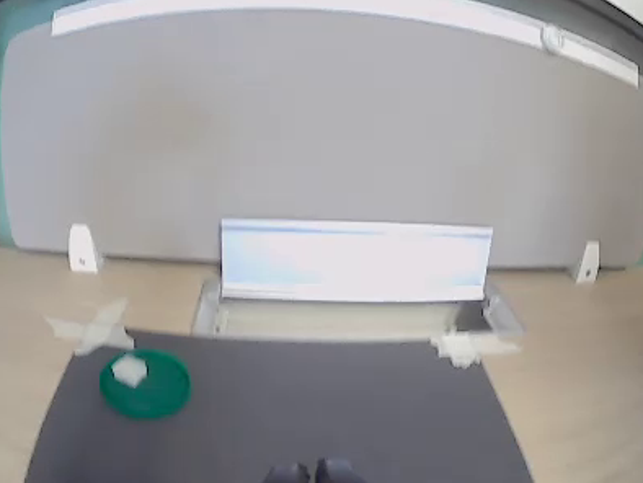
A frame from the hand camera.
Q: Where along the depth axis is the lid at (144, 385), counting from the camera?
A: 34.5 centimeters.
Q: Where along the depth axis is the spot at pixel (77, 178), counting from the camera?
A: 47.6 centimeters.
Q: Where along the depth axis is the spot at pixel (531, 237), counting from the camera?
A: 54.2 centimeters.
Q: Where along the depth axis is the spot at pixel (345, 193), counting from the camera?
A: 50.4 centimeters.
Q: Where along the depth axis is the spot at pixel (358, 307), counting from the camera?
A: 53.3 centimeters.
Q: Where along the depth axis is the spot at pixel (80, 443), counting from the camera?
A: 26.7 centimeters.
